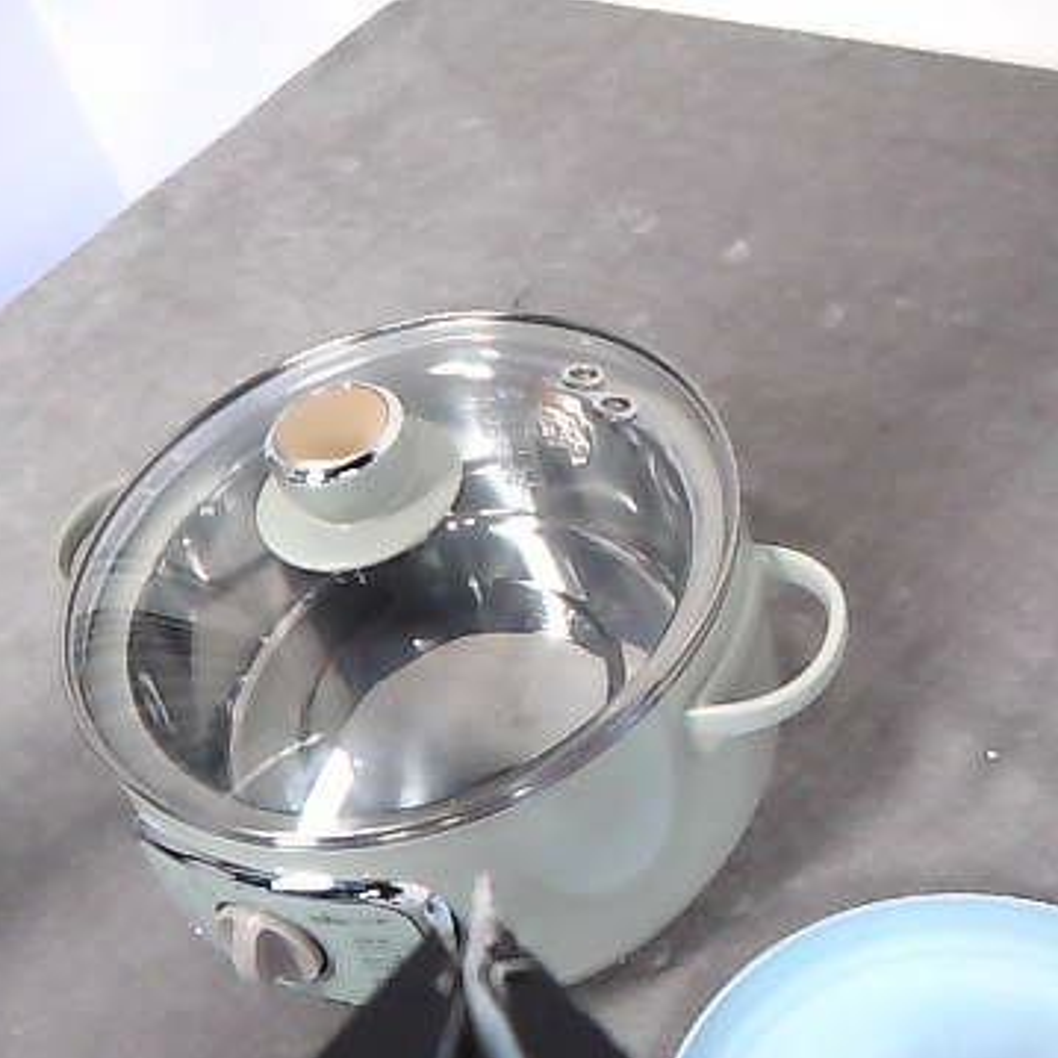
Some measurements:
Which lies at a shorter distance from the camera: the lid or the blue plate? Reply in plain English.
Between the blue plate and the lid, the nearer to the camera turns out to be the blue plate.
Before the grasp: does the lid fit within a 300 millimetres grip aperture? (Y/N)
Y.
